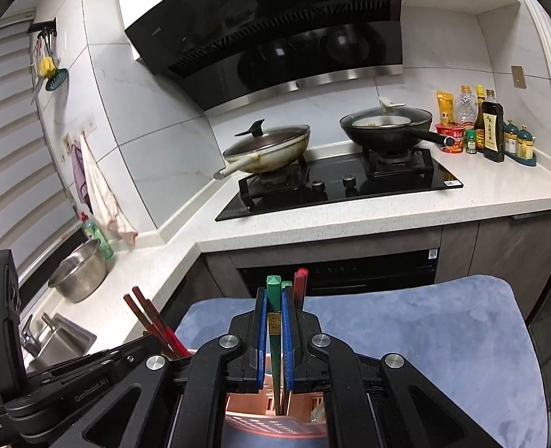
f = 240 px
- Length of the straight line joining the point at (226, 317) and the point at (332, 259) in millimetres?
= 307
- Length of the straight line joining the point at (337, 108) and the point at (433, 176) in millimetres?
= 527
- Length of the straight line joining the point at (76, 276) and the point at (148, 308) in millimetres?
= 586
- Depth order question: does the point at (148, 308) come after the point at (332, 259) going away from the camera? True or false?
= False
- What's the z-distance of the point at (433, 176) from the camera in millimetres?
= 564
